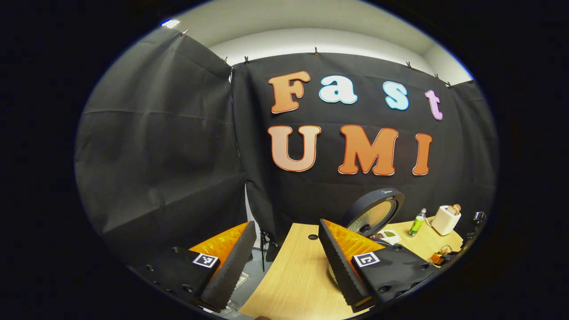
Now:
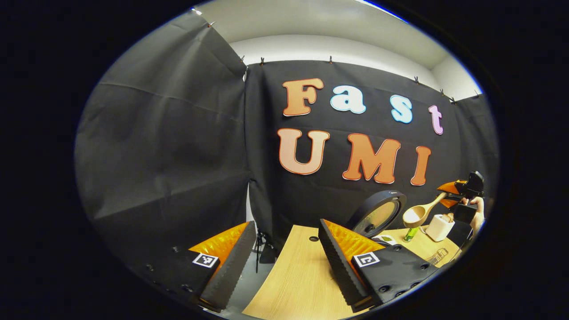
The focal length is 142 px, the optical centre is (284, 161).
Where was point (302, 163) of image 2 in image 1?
[296, 160]
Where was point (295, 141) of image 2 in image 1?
[286, 138]
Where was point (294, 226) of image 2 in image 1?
[293, 225]
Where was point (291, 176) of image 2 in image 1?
[286, 174]
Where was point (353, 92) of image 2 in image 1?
[342, 82]
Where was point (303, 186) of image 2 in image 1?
[299, 184]
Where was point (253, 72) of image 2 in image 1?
[238, 72]
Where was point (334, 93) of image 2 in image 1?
[322, 85]
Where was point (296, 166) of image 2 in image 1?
[290, 163]
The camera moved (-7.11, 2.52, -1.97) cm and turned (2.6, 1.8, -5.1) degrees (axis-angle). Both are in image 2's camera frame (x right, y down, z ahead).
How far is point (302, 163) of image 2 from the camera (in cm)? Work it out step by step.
Same point in image 1: (296, 160)
Lens distortion: small
Corrected for the turn = (296, 160) rotated by (-2.6, -1.8, 5.1) degrees = (291, 167)
Disparity in x = 291 - 302 = -11 px
Pixels from centre = 291 - 284 = 7 px
Depth = (focal length · move right - pixels from centre · move ahead) / disparity = (142 · (-7.11) - 7 · (-1.97)) / (-11) = (-1009.62 - (-13.79)) / (-11) = -995.83 / (-11) = 90.5 cm
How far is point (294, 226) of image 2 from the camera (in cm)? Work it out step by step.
Same point in image 1: (293, 225)
Lens distortion: too large to triangulate
Depth ≈ 85.0 cm
